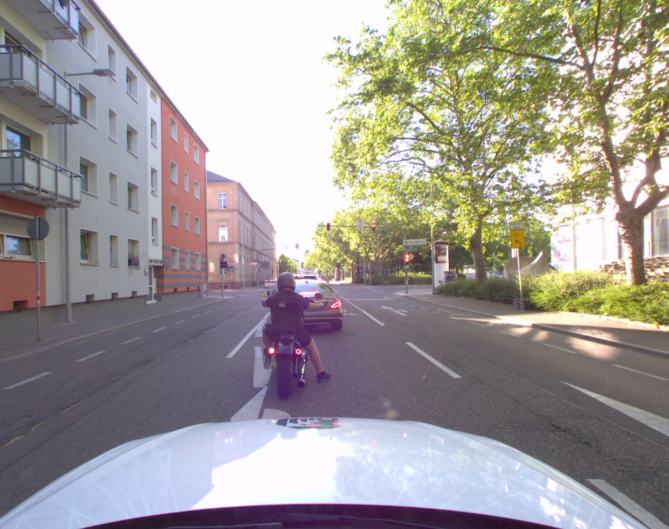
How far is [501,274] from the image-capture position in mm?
18910

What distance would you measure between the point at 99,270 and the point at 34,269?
3689mm

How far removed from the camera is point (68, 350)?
826cm

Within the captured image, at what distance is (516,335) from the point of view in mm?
9822

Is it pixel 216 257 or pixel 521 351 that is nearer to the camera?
pixel 521 351

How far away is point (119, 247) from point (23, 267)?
5.96 m

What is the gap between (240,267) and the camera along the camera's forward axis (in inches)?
1971

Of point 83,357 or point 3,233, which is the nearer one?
point 83,357

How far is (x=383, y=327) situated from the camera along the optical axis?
11.0m

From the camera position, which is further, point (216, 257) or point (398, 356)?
point (216, 257)

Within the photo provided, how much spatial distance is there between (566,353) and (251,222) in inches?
2161

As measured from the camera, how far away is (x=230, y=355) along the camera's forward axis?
730cm

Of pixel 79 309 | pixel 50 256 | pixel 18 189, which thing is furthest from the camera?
pixel 79 309

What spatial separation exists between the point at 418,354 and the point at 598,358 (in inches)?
125

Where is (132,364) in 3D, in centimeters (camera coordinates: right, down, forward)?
(-387, 187, 683)

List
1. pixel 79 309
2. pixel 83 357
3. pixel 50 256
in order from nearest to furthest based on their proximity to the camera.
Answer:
pixel 83 357 → pixel 50 256 → pixel 79 309

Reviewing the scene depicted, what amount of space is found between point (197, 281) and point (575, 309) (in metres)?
23.5

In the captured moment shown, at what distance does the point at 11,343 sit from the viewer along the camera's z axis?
8641 mm

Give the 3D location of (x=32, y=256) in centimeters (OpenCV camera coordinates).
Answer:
(-978, -26, 1139)

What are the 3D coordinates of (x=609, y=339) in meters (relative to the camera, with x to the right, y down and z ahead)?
(6.17, 1.69, 9.17)

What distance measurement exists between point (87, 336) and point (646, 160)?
17851 millimetres

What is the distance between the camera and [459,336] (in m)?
9.62

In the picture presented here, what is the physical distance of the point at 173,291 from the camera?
22.9 m
